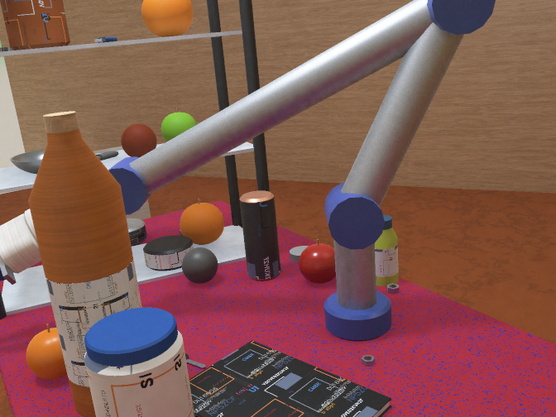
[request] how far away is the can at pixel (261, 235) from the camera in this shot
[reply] 84.8 centimeters.
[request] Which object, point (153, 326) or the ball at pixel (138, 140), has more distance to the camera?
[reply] The ball at pixel (138, 140).
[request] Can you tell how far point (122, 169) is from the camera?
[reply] 71.3 centimeters.
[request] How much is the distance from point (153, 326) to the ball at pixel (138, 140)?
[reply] 45.7 centimeters.
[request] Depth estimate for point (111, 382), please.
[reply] 45.9 centimeters.
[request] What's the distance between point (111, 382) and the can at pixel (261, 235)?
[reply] 41.7 centimeters.
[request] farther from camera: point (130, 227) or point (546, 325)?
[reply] Point (546, 325).
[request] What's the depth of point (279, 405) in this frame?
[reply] 56.3 centimeters.
